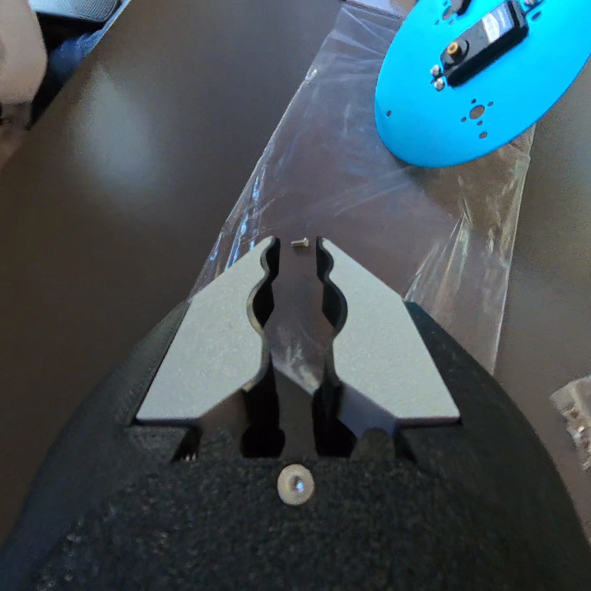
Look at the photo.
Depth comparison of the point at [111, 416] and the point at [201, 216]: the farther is the point at [201, 216].
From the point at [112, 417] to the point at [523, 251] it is 234 millimetres.
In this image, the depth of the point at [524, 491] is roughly 54 millimetres.
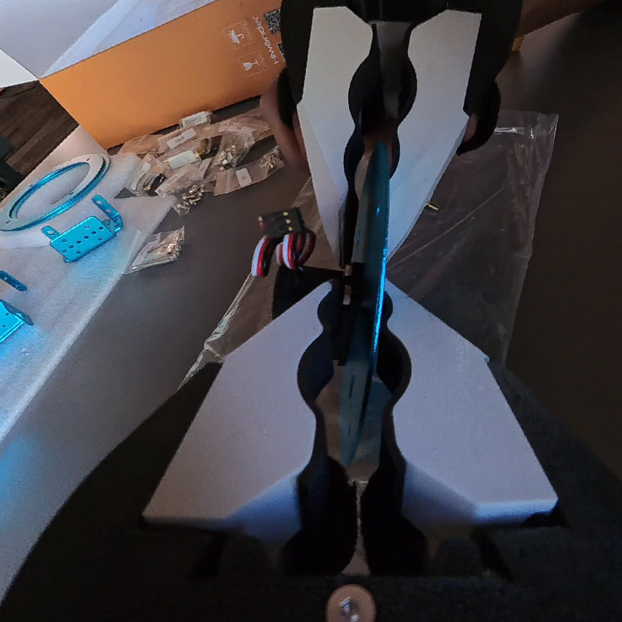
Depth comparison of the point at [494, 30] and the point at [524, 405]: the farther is the point at [494, 30].
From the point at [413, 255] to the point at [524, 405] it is 170 millimetres.
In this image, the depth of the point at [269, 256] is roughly 148 millimetres.
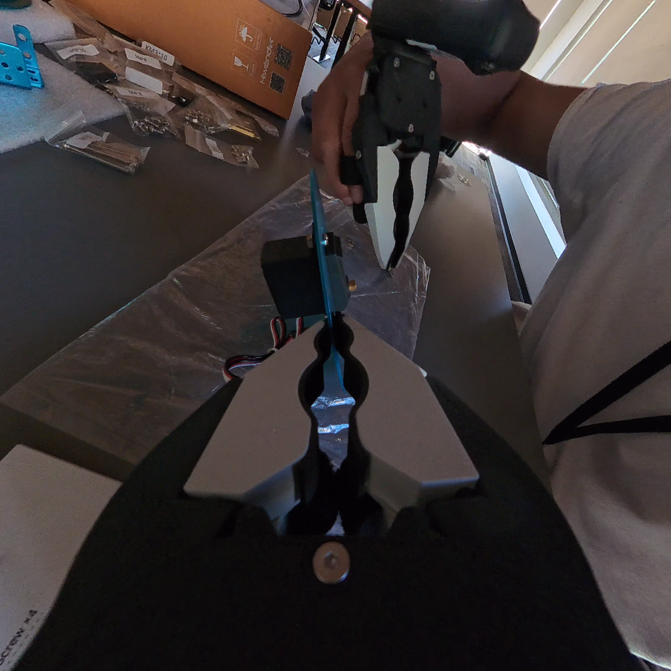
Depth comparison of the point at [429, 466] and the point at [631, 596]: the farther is the point at [631, 596].
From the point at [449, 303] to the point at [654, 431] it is 189 millimetres.
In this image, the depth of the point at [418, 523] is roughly 56 millimetres.
